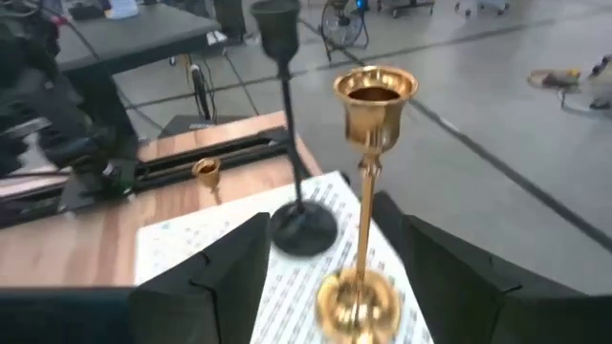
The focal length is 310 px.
gap fingertips the gold candle stick holder at (205, 170) ... 12.7 inches
the black candle stick holder at (302, 221) lateral displacement from the jaws ... Left 0.6 inches
forward gripper travel left to the black candle stick holder at (302, 221) ... 6.4 inches
